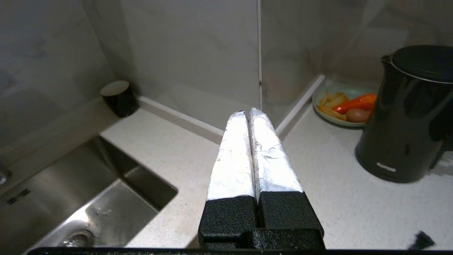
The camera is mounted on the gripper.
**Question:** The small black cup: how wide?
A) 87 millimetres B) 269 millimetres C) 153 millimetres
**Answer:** A)

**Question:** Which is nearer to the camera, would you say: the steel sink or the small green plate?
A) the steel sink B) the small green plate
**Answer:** B)

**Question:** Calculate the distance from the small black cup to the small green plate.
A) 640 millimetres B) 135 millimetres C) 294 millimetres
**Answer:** A)

